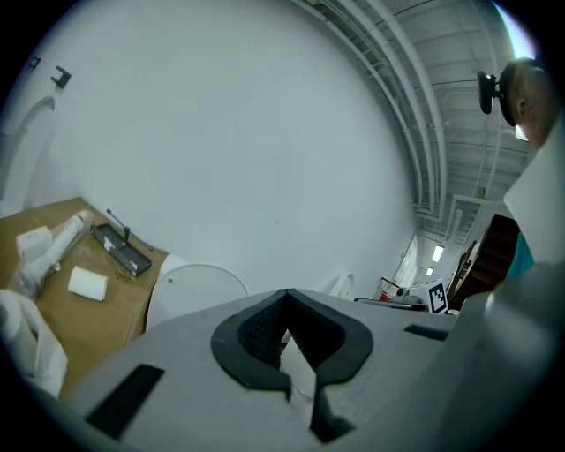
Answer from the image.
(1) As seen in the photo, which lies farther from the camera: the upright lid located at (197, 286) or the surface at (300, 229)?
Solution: The surface at (300, 229) sits farther back.
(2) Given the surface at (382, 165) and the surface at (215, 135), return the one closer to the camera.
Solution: the surface at (215, 135)
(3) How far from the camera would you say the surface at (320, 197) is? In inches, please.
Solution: Looks like 30.9in.
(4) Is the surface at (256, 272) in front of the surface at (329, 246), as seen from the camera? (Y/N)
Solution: Y
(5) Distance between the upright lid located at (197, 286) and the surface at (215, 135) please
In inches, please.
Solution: Around 23.7in, point to point.
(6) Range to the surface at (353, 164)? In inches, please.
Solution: About 33.2in from the camera.
